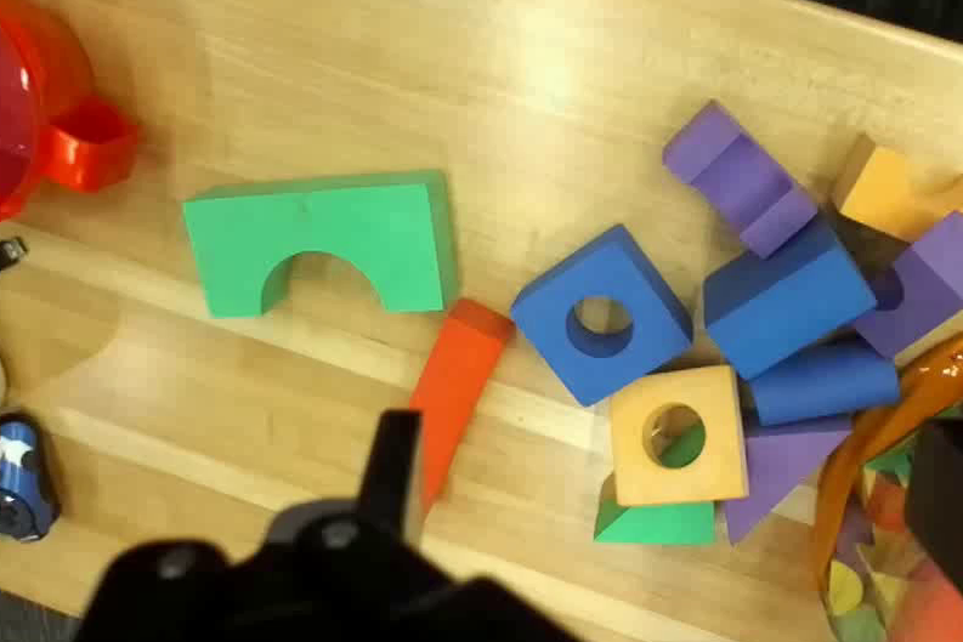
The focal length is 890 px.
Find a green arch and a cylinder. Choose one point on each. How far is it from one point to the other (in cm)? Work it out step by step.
Green arch: pixel (326, 232), depth ~ 51.0 cm
Cylinder: pixel (826, 382), depth ~ 48.7 cm
Difference across the image ~ 29.1 cm
Depth difference = 51.0 - 48.7 = 2.3 cm
Total distance = sqrt(difference across the image**2 + depth difference**2) = sqrt(29.1**2 + 2.3**2) = 29.2 cm
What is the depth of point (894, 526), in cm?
46.8
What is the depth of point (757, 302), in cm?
44.1
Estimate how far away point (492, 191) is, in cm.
51.8
